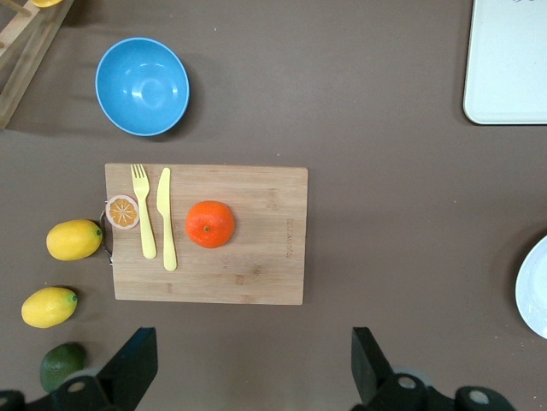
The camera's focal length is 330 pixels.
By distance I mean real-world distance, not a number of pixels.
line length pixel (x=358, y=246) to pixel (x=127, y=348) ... 48.6 cm.
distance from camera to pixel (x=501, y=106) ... 52.4 cm.
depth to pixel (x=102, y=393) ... 10.2 cm.
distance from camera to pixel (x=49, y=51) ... 51.7 cm.
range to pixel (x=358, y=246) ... 57.1 cm.
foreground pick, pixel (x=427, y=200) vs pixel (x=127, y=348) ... Pixel (x=127, y=348).
